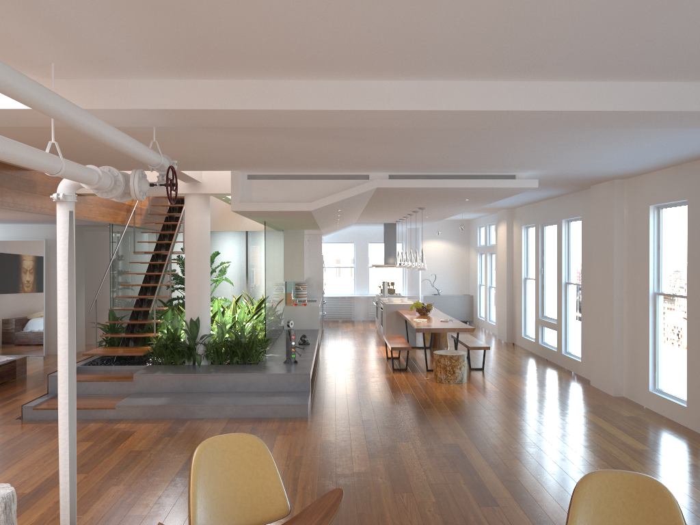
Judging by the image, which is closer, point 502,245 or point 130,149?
point 130,149

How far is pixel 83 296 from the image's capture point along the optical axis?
37.7 ft

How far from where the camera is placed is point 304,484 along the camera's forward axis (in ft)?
15.4

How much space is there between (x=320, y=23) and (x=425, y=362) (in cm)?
717

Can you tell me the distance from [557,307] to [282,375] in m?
4.95

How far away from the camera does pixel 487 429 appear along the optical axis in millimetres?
6150

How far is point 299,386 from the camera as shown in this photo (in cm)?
723

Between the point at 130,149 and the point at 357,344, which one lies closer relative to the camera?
the point at 130,149

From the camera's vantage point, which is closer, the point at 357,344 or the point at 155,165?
the point at 155,165

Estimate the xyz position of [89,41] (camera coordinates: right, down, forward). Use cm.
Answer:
(-125, -106, 291)

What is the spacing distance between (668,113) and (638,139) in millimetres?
1340

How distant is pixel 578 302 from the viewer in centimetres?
916

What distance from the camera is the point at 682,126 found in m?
4.04

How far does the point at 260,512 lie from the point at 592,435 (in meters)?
3.88

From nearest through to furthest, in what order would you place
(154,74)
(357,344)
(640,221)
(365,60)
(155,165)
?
(365,60) < (154,74) < (155,165) < (640,221) < (357,344)

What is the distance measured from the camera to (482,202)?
8.57 metres

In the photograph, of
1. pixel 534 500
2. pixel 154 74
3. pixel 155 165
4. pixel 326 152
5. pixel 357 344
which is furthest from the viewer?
pixel 357 344

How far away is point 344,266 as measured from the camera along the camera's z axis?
16796 millimetres

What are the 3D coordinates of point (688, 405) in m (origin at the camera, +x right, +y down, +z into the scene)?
(3.45, 1.46, 6.18)

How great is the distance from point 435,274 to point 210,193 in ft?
30.7

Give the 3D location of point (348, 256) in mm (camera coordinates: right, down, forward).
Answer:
(-28, -161, 16796)

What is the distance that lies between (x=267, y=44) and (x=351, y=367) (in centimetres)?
721

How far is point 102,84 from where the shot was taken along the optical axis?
3529mm
